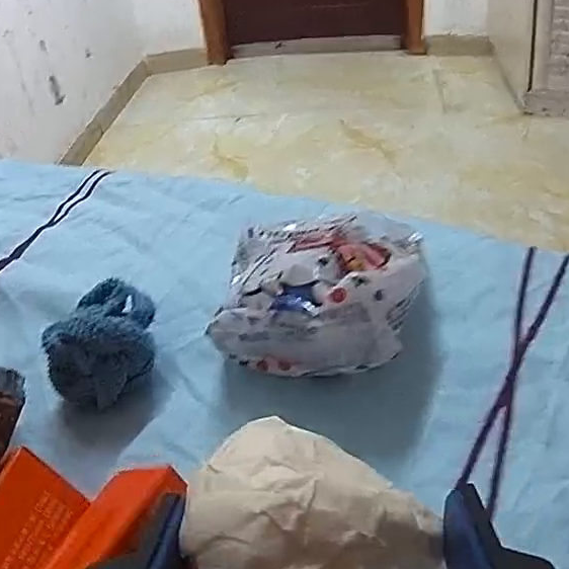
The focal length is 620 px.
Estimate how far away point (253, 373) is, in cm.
18.9
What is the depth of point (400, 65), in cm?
224.4
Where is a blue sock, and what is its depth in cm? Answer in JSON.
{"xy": [100, 357], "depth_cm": 17.2}
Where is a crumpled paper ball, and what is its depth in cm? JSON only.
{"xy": [313, 565], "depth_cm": 10.3}
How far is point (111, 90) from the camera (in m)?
2.12
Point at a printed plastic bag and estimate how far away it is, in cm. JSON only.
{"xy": [323, 297], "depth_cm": 16.1}
